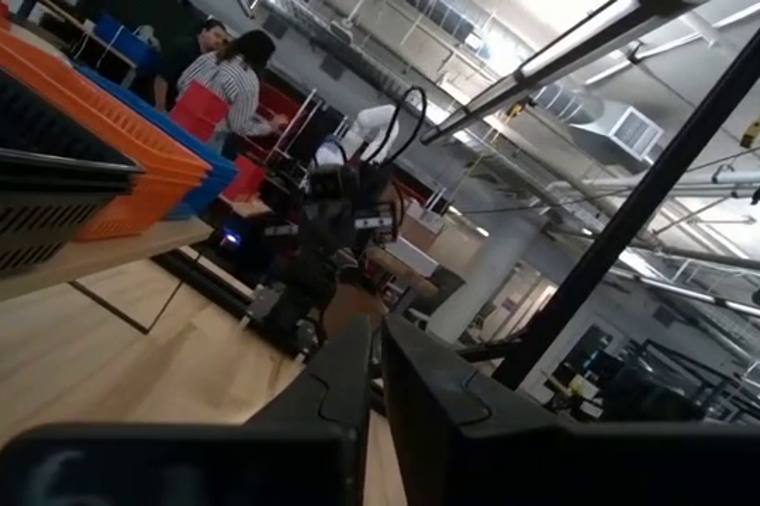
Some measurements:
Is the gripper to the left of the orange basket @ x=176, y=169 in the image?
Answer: nope
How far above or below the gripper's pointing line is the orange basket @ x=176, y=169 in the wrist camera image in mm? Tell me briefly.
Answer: 8 mm up in the tool frame.
